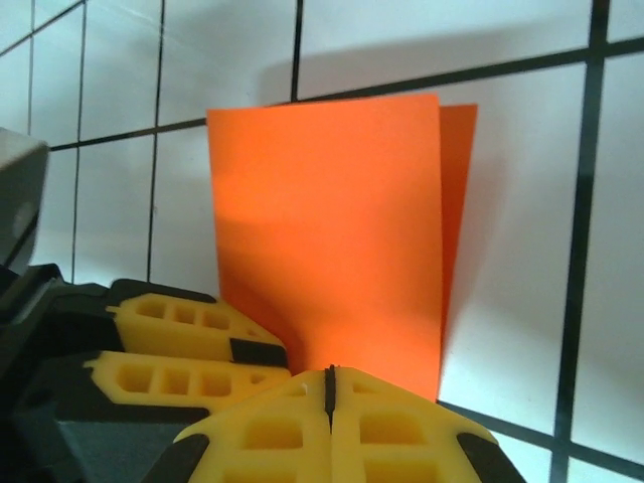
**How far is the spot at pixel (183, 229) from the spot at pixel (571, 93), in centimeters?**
~16.9 cm

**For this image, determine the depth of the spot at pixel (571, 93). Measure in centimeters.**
~10.1 cm

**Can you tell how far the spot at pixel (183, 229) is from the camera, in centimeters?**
~20.0 cm

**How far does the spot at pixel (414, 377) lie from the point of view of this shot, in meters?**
~0.125 m

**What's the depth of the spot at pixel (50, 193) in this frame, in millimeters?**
~305 mm

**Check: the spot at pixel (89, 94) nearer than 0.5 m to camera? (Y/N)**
Y

